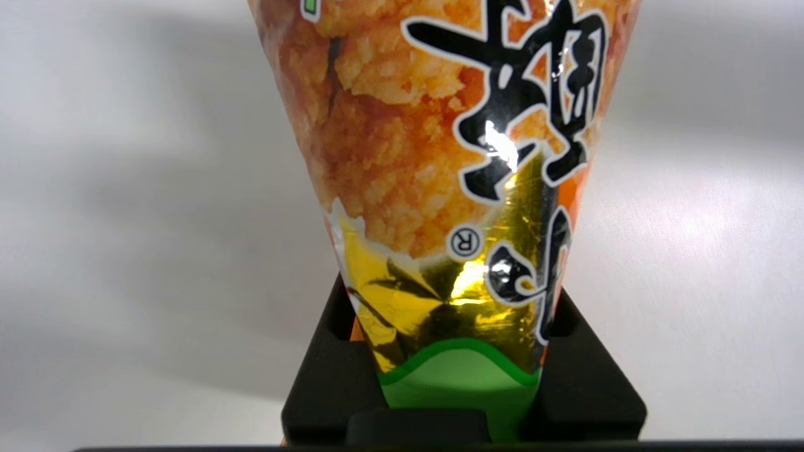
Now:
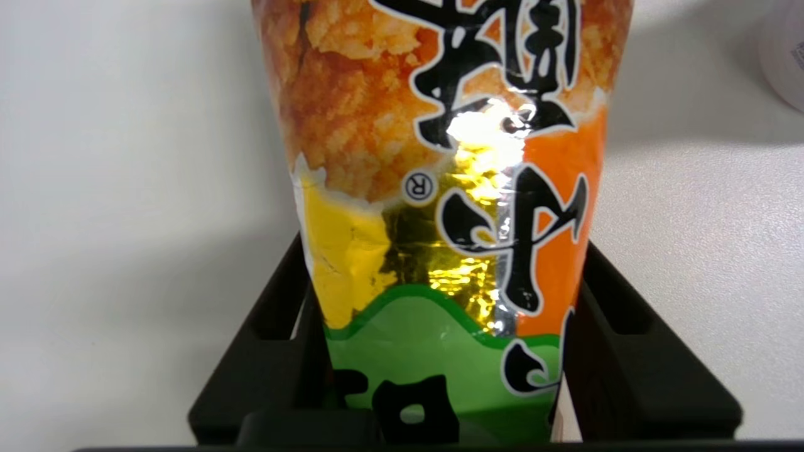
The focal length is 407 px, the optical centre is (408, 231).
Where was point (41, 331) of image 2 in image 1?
out of view
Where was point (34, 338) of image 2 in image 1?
out of view
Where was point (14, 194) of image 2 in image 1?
out of view
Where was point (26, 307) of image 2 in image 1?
out of view
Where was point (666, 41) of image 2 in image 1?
out of view
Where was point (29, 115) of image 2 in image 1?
out of view
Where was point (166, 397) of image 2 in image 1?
out of view
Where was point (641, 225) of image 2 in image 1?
out of view
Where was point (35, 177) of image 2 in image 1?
out of view
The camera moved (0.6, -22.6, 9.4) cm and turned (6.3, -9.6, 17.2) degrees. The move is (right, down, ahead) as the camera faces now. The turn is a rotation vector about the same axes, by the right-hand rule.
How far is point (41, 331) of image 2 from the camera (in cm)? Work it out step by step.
In image 1: out of view, so can't triangulate
Depth by eye ≈ 14.8 cm
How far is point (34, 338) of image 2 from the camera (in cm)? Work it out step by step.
In image 1: out of view, so can't triangulate
Depth by eye ≈ 14.9 cm
